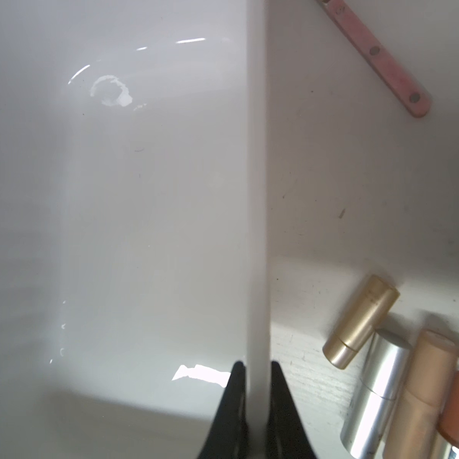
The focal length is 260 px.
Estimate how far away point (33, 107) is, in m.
0.141
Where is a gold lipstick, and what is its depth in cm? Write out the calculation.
Location: (360, 320)
Edge pixels: (329, 361), (386, 279)
Apparent size = √((386 - 329)² + (361 - 279)²) = 100 px
Physical size ≈ 6.5 cm
Distance = focal length × physical size / apparent size = 260 × 6.5 / 100 = 16.9 cm
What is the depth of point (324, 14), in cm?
21.8
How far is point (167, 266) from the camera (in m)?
0.141
